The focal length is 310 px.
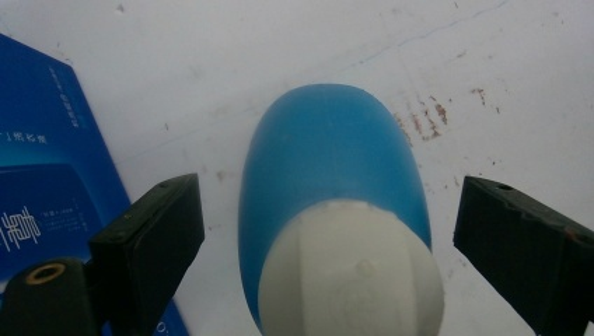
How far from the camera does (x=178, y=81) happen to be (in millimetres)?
241

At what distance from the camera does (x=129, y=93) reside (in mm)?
242

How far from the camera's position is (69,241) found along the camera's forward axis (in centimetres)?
17.0

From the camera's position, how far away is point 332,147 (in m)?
0.07

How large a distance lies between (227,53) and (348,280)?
0.755 feet

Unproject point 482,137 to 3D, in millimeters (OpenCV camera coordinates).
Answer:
(145, -24, 237)

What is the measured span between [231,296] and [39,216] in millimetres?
142

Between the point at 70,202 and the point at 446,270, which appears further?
the point at 446,270

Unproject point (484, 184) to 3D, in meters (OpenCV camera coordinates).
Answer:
(0.053, 0.004, 0.086)

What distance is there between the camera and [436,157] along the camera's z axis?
0.782 ft

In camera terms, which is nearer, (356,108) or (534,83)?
(356,108)

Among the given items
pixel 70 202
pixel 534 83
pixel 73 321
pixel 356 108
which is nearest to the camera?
pixel 73 321

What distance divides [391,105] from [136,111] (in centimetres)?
20.3

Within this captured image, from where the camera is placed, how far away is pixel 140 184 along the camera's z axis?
244 mm

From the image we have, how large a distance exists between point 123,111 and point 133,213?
8.07 inches

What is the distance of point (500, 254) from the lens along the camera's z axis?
0.256 feet

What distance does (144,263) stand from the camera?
0.07m

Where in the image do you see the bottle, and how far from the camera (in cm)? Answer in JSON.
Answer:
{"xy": [329, 156], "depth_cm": 7.1}
